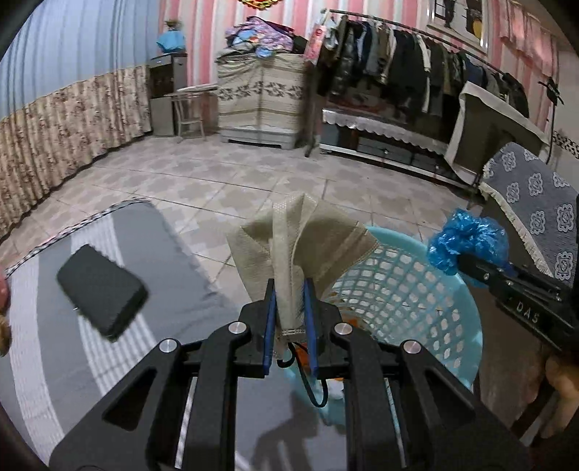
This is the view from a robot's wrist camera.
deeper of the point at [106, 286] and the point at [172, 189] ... point at [172, 189]
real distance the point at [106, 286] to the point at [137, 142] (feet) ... 9.0
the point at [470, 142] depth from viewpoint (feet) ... 4.0
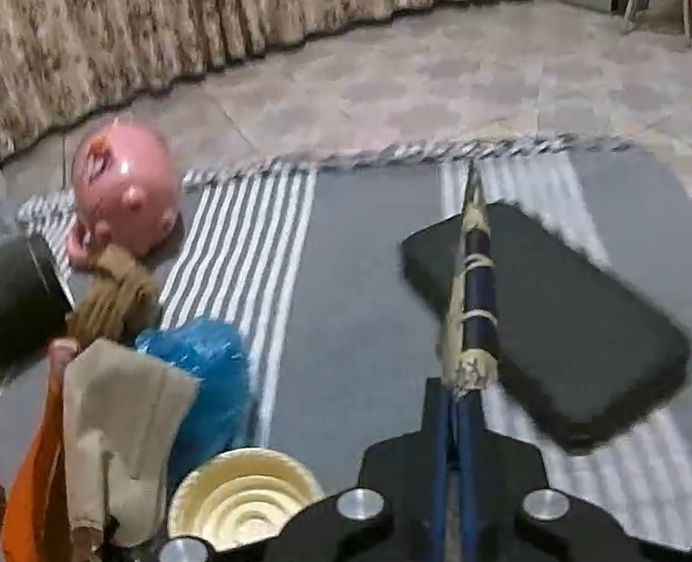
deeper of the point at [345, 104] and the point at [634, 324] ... point at [345, 104]
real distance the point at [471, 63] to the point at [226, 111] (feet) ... 2.9
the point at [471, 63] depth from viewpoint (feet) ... 6.2
